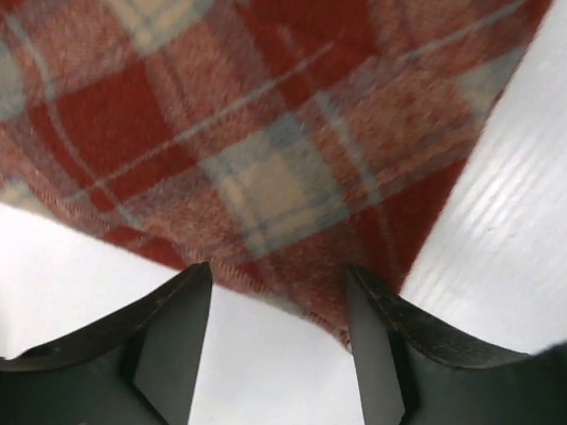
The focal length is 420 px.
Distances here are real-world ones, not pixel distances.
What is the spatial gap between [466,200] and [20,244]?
220mm

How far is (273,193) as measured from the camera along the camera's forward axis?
0.506 feet

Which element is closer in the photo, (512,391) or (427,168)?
(512,391)

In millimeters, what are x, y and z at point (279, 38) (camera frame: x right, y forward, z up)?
(-1, 137, 56)

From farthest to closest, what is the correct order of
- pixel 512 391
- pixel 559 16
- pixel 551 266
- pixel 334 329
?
1. pixel 334 329
2. pixel 551 266
3. pixel 559 16
4. pixel 512 391

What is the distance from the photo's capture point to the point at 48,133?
0.562 ft

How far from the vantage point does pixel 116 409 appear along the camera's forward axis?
73 millimetres

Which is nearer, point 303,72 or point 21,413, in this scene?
point 21,413

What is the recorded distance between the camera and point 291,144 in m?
0.146

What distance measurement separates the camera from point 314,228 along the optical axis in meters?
0.156

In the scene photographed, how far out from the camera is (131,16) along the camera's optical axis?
0.490ft

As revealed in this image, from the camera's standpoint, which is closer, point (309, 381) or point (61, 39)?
point (61, 39)

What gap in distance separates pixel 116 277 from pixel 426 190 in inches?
6.18

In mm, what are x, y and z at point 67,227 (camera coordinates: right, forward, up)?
(-105, 204, -7)

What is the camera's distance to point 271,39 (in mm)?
138

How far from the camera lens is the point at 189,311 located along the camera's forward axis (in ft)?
0.400

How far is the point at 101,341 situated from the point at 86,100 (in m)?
0.114

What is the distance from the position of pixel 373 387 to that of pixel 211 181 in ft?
0.306

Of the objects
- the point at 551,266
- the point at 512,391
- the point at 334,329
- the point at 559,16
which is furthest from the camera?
the point at 334,329

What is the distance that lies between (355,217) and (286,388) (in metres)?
0.108

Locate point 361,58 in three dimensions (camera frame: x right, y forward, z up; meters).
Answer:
(0.025, 0.134, 0.049)

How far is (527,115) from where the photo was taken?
0.449 ft

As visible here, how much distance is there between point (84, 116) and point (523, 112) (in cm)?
16.0
